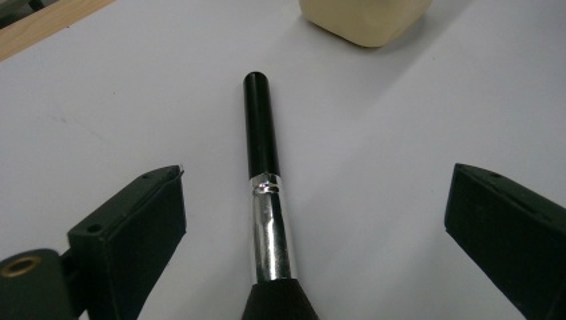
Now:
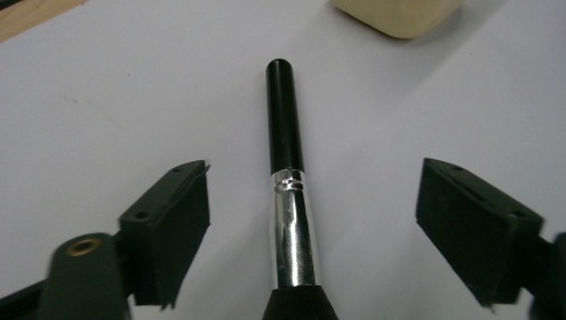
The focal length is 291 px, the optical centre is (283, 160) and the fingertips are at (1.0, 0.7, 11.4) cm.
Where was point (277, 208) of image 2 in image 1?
[255, 211]
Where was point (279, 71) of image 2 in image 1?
[255, 83]
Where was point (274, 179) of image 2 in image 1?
[251, 183]
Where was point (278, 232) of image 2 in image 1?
[256, 232]
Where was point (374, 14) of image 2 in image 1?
[342, 25]
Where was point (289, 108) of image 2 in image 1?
[264, 118]
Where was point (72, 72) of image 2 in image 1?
[60, 92]
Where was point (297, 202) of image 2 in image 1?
[273, 203]
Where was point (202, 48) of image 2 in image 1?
[183, 64]
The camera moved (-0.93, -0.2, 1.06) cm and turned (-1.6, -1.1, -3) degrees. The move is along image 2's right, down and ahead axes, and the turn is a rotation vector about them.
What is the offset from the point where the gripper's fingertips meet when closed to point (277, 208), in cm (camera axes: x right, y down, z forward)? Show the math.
Same point in image 1: (255, 211)
Lens distortion: small
Without the rotation = (255, 211) rotated by (1.6, 1.1, 3) degrees = (258, 201)
Parallax in x = 258 - 277 = -19 px
Pixels from centre = 258 - 283 = -25 px
Depth = (focal length * move right - pixels from centre * move ahead) / parallax = (291 * (-0.93) - (-25) * 1.06) / (-19) = (-270.63 - (-26.5)) / (-19) = -244.13 / (-19) = 12.8 cm
Right of the camera = (x - centre x) * depth / focal length = (277 - 283) * 12.8 / 291 = -0.3 cm
Down from the camera = (y - centre y) * depth / focal length = (208 - 160) * 12.8 / 291 = 2.1 cm
From the fingertips = (right, down, depth) - fingertips = (-0.3, 2.1, 12.8) - (1.0, 0.7, 11.4) = (-1.3, 1.4, 1.4) cm
Between the fingers? maybe
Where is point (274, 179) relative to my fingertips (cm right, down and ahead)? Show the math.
Same point in image 1: (251, 183)
Lens distortion: small
Without the rotation = (251, 183) rotated by (1.6, 1.1, 3) degrees = (256, 173)
Parallax in x = 256 - 274 = -18 px
Pixels from centre = 256 - 283 = -27 px
Depth = (focal length * move right - pixels from centre * move ahead) / parallax = (291 * (-0.93) - (-27) * 1.06) / (-18) = (-270.63 - (-28.62)) / (-18) = -242.01 / (-18) = 13.4 cm
Right of the camera = (x - centre x) * depth / focal length = (274 - 283) * 13.4 / 291 = -0.4 cm
Down from the camera = (y - centre y) * depth / focal length = (179 - 160) * 13.4 / 291 = 0.9 cm
From the fingertips = (right, down, depth) - fingertips = (-0.4, 0.9, 13.4) - (1.0, 0.7, 11.4) = (-1.4, 0.2, 2.0) cm
Between the fingers? no
